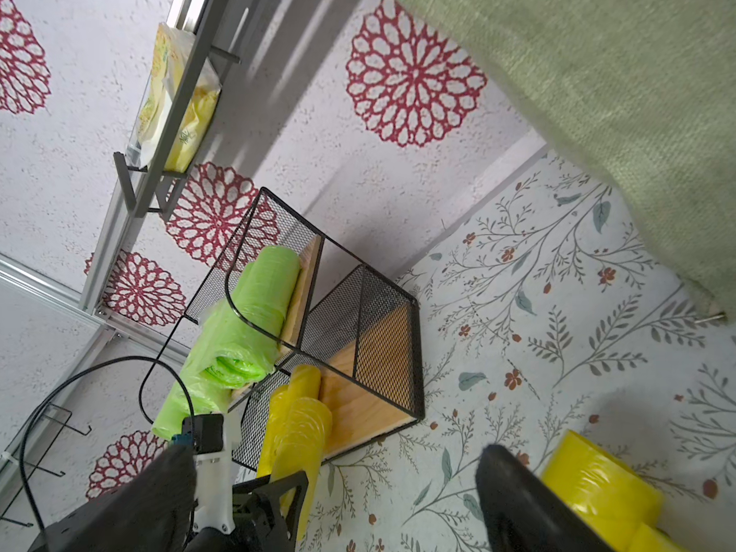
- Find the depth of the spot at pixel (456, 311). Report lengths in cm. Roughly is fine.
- 43 centimeters
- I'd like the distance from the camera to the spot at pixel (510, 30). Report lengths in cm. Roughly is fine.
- 17 centimeters
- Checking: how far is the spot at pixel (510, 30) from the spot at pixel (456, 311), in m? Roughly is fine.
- 0.30 meters
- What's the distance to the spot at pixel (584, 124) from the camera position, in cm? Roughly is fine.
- 19 centimeters
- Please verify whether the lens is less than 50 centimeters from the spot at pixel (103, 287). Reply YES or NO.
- NO
